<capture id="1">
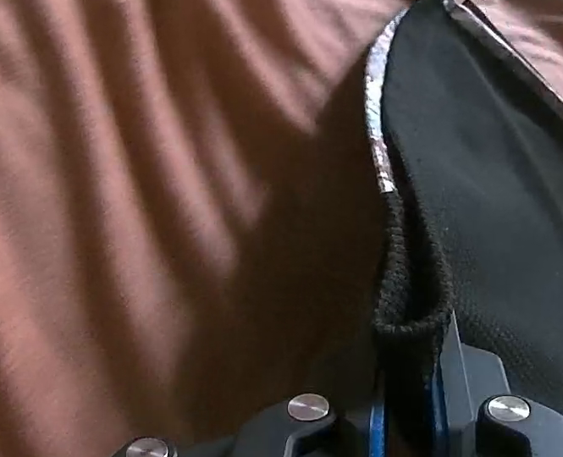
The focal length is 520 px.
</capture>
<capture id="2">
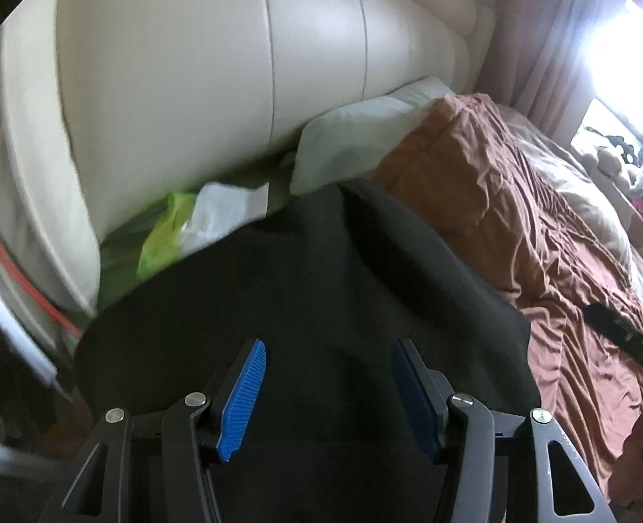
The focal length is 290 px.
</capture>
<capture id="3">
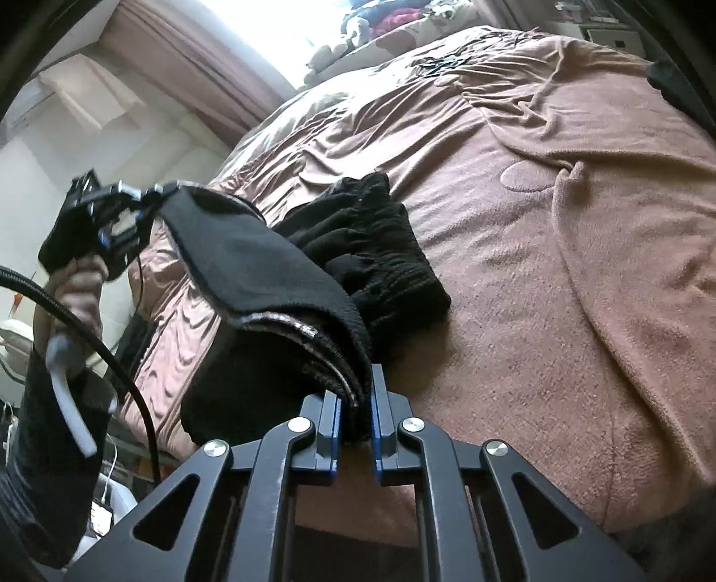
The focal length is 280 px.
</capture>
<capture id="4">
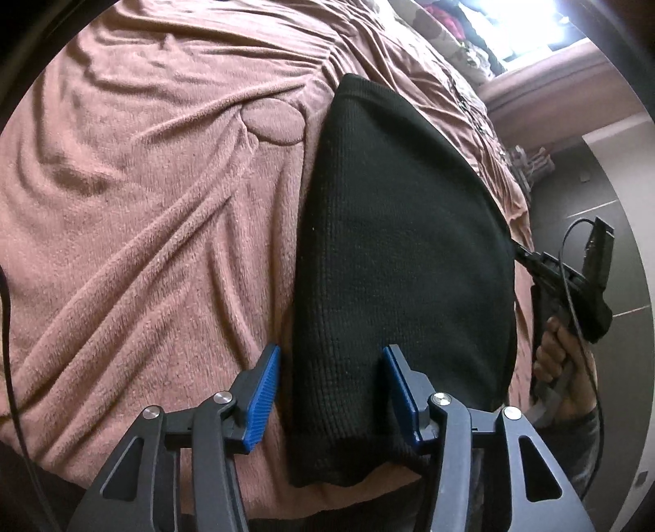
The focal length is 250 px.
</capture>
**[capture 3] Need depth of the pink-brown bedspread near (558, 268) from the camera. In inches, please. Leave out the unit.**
5.4

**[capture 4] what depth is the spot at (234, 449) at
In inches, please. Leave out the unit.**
2.4

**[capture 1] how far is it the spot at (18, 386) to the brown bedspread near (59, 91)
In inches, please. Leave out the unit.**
4.4

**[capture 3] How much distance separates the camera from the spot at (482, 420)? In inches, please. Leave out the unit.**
4.9

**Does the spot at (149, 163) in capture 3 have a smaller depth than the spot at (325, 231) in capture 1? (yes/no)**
No.

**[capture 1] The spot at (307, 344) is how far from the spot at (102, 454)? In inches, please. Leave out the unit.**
3.6

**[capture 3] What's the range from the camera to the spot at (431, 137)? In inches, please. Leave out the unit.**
13.1

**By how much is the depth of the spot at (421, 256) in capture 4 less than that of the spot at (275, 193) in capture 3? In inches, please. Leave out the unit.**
19.2

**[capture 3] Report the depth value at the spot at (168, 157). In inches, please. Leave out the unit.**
49.5

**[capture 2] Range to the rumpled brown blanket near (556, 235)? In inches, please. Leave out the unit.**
21.5

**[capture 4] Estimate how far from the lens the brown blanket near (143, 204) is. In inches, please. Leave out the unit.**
3.5

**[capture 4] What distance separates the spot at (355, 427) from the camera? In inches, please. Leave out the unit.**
3.8

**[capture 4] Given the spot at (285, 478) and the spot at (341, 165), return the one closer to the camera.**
spot at (285, 478)

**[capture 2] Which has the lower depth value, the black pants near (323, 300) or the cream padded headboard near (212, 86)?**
black pants

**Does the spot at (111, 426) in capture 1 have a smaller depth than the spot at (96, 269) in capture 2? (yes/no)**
Yes.

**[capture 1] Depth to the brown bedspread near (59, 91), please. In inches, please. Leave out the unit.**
7.5

